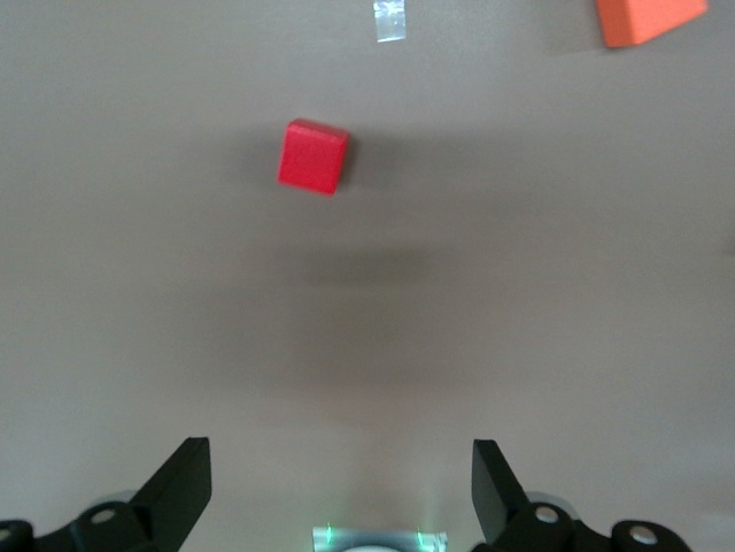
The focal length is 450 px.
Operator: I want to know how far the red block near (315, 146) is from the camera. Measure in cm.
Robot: 36.8 cm
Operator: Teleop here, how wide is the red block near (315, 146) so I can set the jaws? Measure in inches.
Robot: 2.0 in
